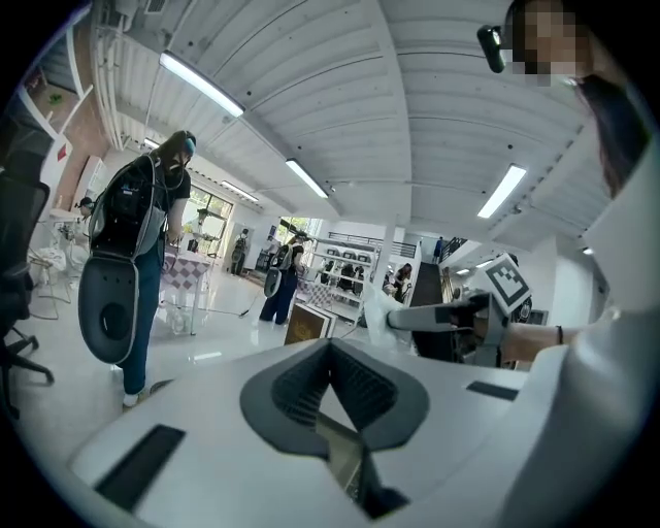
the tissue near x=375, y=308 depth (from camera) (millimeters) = 190
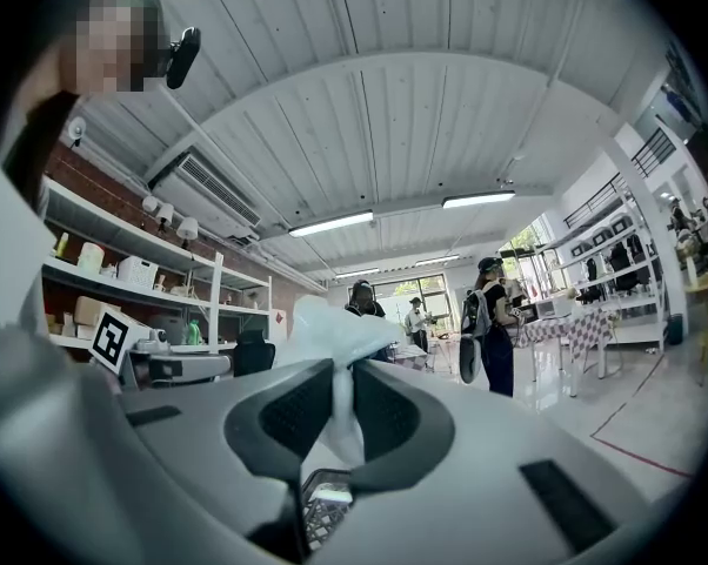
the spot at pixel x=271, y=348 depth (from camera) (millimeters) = 1583
